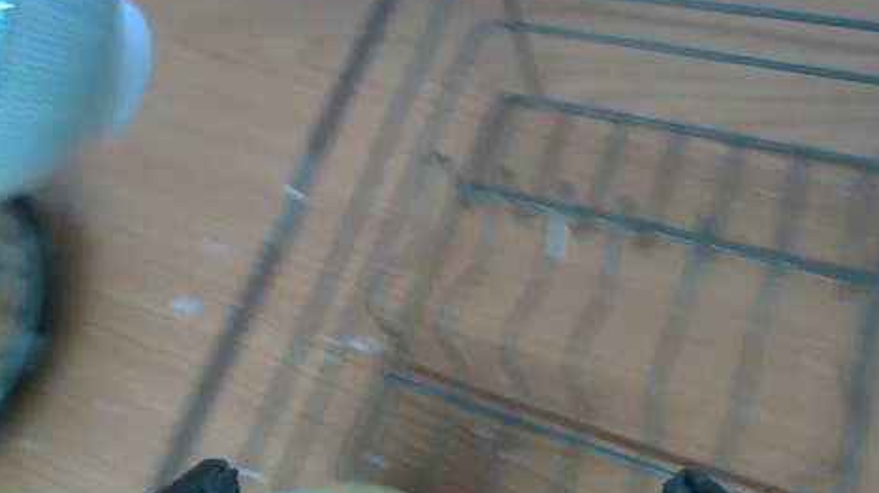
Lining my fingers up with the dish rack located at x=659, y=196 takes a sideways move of 10.4 centimeters to the right.
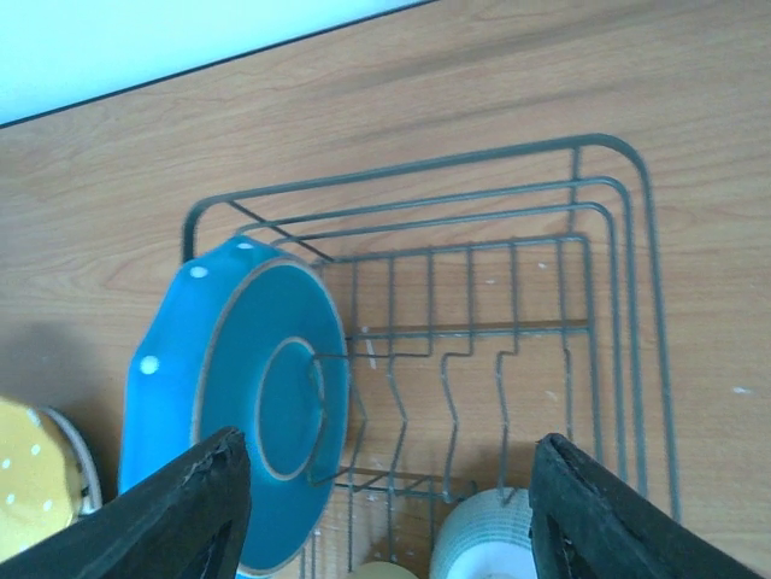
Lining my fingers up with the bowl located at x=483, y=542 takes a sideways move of 5.3 centimeters to the right.
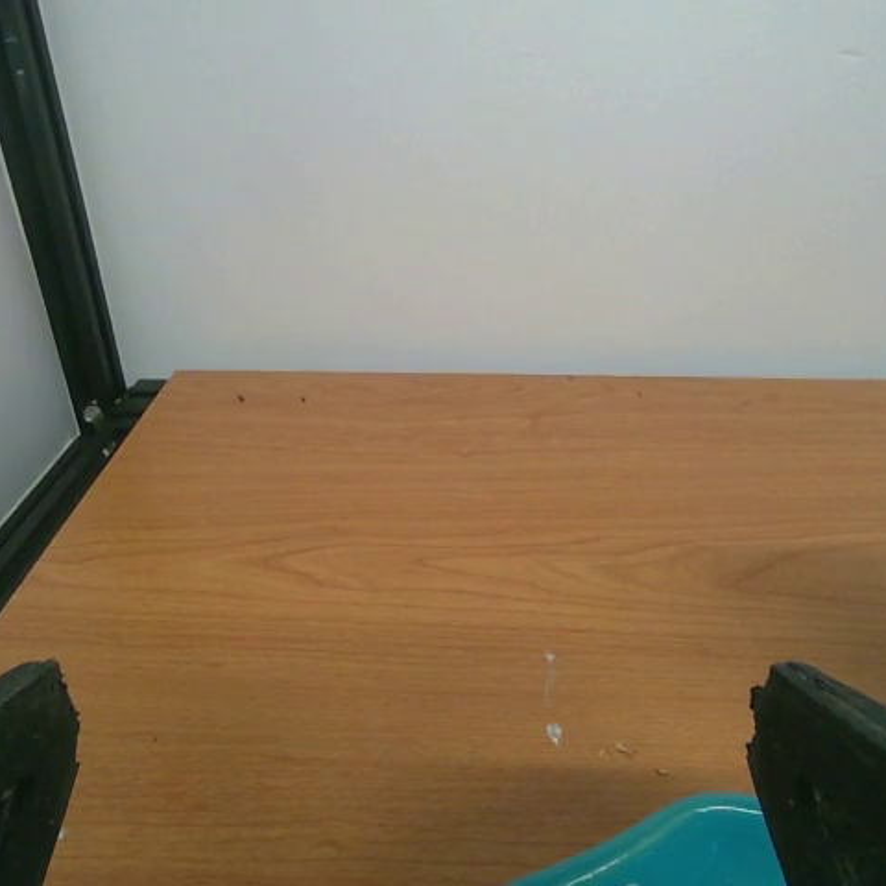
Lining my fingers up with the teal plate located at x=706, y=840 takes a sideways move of 6.0 centimeters to the right.
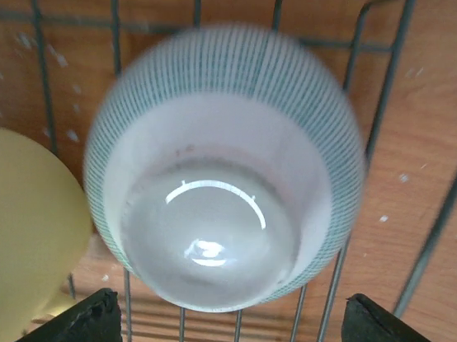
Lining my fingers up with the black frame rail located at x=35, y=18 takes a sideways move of 8.3 centimeters to the left.
